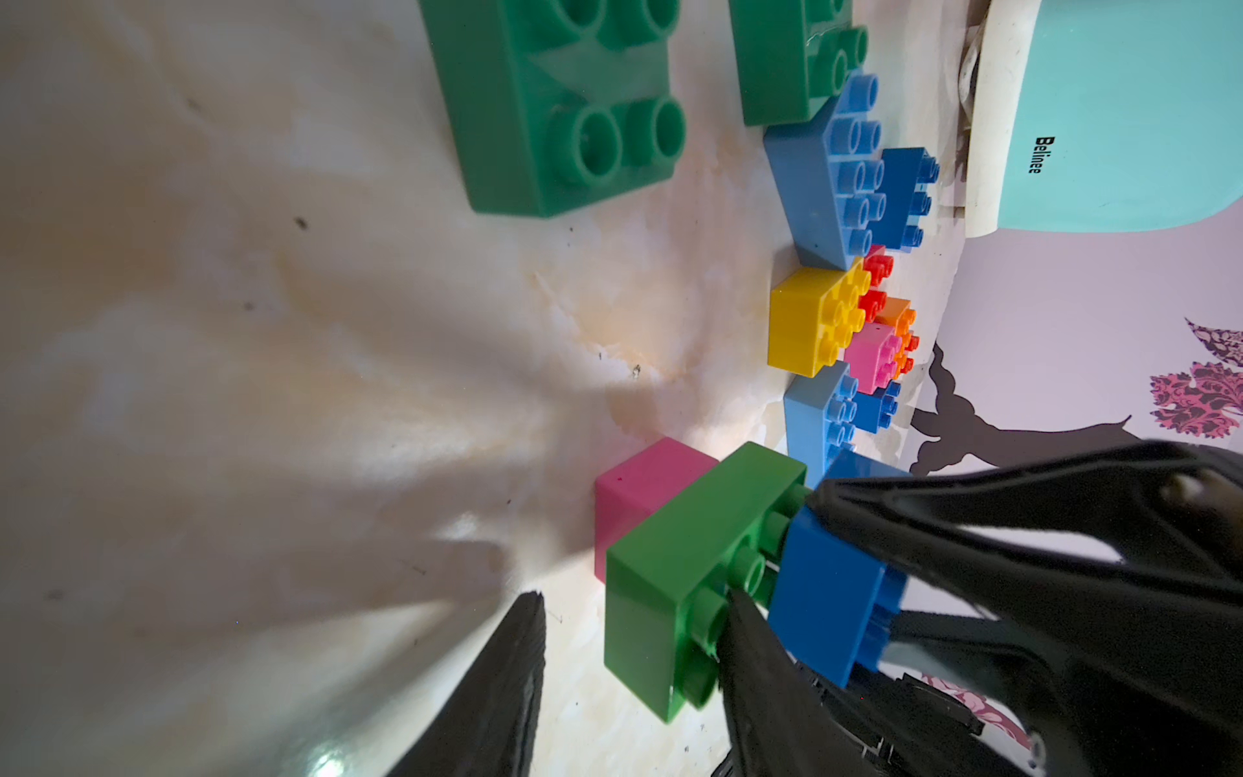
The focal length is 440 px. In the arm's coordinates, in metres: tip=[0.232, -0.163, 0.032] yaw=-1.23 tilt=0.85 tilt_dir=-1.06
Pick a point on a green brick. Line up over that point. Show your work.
Green brick: pixel (678, 531)
Spot straight below the gripper: (625, 619)
Gap right in the picture ≈ 0.011 m
Gap up in the picture ≈ 0.018 m
Picture right, in the arm's axes = (cos(yaw), sin(yaw)) = (cos(-1.23), sin(-1.23)) = (0.334, -0.942)
Picture up, in the arm's axes = (-sin(yaw), cos(yaw)) = (0.942, 0.334)
Move = gap right × picture right + gap up × picture up = 0.011 × (0.334, -0.942) + 0.018 × (0.942, 0.334) = (0.021, -0.004) m
Goal = tip + move = (0.232, -0.163) + (0.021, -0.004) = (0.253, -0.167) m
Distance to move = √(0.021² + (-0.004)²) = 0.021 m
Lined up to begin with (within 0.02 m)? 0.021 ≥ 0.02, so no
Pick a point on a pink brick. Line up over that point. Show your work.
Pink brick: pixel (640, 483)
Spot straight below the gripper: (625, 619)
Gap right in the picture ≈ 0.019 m
Gap up in the picture ≈ 0.018 m
Picture right, in the arm's axes = (cos(yaw), sin(yaw)) = (cos(-1.23), sin(-1.23)) = (0.334, -0.942)
Picture up, in the arm's axes = (-sin(yaw), cos(yaw)) = (0.942, 0.334)
Move = gap right × picture right + gap up × picture up = 0.019 × (0.334, -0.942) + 0.018 × (0.942, 0.334) = (0.023, -0.012) m
Goal = tip + move = (0.232, -0.163) + (0.023, -0.012) = (0.255, -0.175) m
Distance to move = √(0.023² + (-0.012)²) = 0.026 m
Lined up to begin with (within 0.02 m)? 0.026 ≥ 0.02, so no
